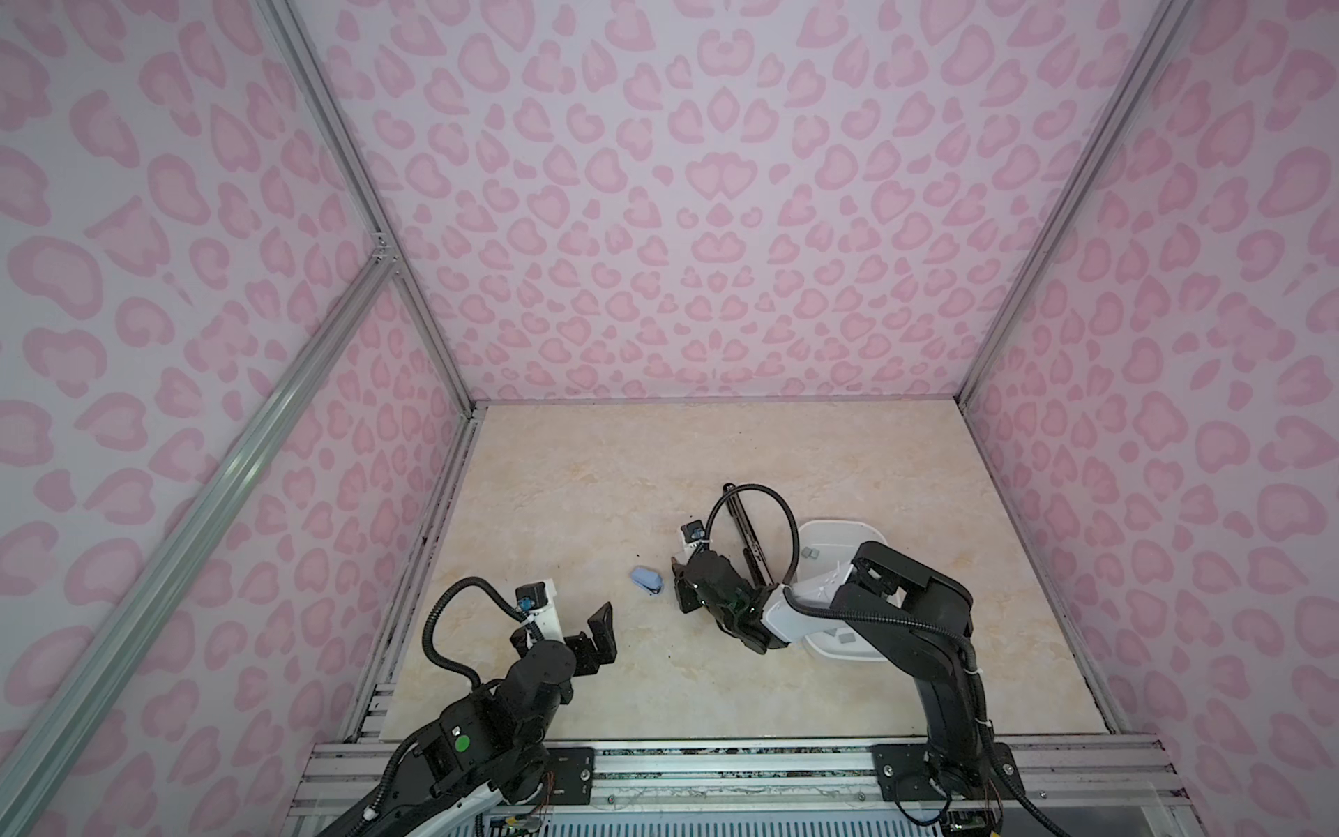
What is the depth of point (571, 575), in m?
0.960
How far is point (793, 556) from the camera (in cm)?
73.9
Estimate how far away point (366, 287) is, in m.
0.864
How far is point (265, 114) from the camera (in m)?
0.700
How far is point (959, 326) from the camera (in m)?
1.117
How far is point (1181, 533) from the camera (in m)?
0.744
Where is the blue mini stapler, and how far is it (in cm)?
(651, 582), 91.5 cm
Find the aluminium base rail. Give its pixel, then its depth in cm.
(1098, 773), 76.3 cm
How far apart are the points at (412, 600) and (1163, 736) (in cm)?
122.6
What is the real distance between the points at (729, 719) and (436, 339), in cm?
92.9
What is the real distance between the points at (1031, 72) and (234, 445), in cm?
121.3
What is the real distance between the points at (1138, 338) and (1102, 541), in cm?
33.8
